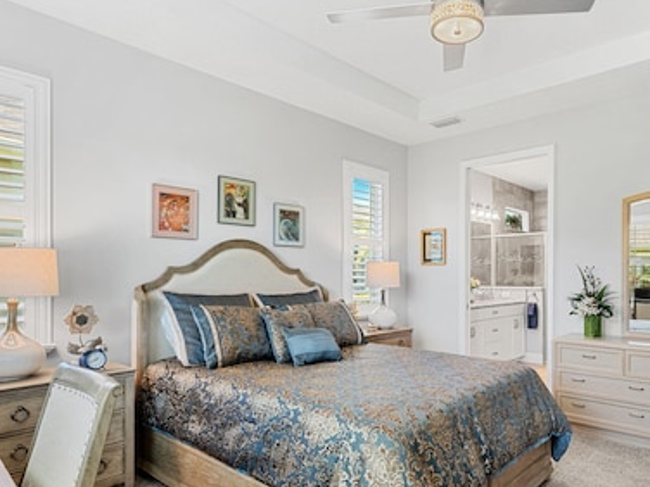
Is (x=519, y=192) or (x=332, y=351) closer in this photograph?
(x=332, y=351)

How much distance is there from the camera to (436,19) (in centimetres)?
211

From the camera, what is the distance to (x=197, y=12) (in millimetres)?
3109

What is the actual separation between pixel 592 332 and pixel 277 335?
8.34ft

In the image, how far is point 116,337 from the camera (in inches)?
131

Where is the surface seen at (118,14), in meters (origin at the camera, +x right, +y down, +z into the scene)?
(-1.17, -1.32, 3.08)

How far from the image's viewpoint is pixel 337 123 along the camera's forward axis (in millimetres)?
4751

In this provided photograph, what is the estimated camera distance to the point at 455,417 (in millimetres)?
2040

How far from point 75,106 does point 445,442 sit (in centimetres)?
293

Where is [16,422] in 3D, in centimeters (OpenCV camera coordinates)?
(-148, 88, 252)

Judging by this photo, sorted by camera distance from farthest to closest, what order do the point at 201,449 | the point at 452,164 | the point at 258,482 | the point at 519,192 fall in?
the point at 519,192
the point at 452,164
the point at 201,449
the point at 258,482

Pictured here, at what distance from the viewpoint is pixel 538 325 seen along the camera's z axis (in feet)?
21.4

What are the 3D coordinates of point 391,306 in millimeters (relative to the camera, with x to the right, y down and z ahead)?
(748, 696, 5169)

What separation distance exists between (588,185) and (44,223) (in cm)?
402

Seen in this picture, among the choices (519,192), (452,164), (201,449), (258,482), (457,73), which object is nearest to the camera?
(258,482)

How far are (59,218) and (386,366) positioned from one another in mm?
2151

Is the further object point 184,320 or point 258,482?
point 184,320

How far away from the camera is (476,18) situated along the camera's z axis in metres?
2.04

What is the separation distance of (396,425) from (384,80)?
10.4 ft

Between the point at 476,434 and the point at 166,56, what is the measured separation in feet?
10.4

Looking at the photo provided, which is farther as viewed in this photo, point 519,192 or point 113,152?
point 519,192

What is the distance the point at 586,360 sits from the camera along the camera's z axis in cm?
350

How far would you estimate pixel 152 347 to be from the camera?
3324 mm
